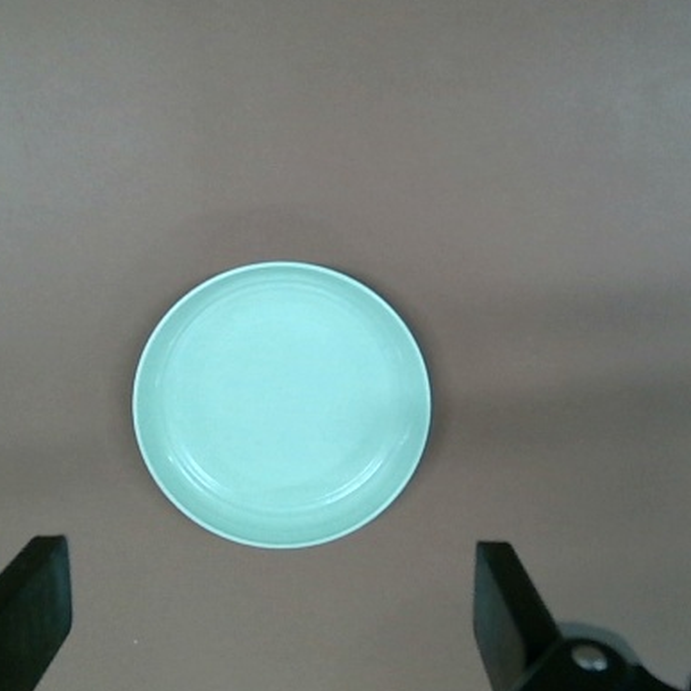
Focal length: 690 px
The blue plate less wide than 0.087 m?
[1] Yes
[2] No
2
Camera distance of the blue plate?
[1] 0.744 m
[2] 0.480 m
2
